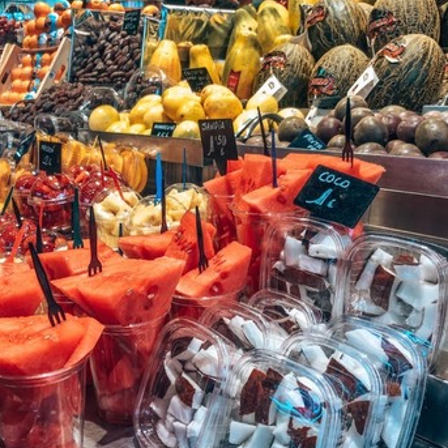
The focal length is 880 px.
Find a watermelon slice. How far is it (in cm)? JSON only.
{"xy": [126, 290], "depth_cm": 86.0}
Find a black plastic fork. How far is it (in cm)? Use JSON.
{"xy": [46, 290], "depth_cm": 82.0}
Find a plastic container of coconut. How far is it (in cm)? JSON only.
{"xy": [399, 286], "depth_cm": 93.1}
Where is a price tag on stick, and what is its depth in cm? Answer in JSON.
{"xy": [336, 196], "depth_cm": 99.5}
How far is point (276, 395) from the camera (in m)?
0.799
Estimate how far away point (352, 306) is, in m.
0.964
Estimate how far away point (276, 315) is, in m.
0.949
